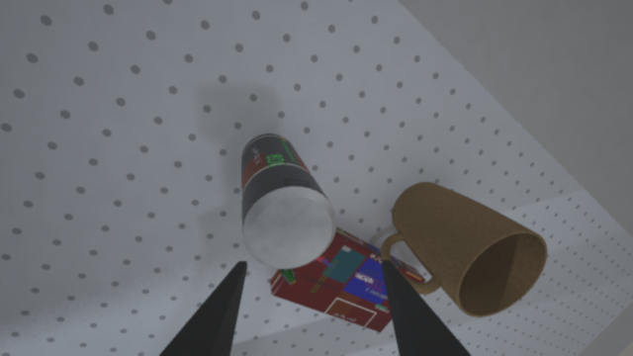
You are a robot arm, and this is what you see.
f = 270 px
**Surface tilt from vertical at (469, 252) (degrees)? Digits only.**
0

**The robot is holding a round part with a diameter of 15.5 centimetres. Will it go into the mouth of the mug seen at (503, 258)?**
no

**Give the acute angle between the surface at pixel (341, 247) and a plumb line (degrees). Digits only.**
90

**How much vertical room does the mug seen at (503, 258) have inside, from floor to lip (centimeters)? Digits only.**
11.9

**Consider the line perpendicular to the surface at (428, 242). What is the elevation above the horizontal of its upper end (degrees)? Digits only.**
3

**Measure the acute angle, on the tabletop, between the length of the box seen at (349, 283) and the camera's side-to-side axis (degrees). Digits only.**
36

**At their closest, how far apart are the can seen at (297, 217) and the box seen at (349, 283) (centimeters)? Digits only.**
6.0

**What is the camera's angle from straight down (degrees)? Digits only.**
26

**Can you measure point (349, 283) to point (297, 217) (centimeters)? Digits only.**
21.4

